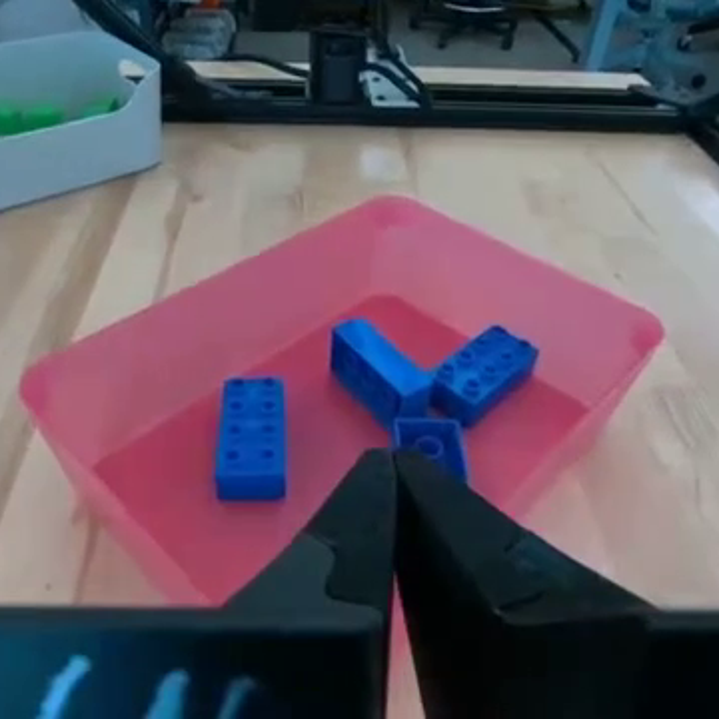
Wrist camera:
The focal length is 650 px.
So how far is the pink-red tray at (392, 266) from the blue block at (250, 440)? 7 inches
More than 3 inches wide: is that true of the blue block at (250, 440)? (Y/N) N
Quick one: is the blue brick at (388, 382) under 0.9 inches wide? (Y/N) N
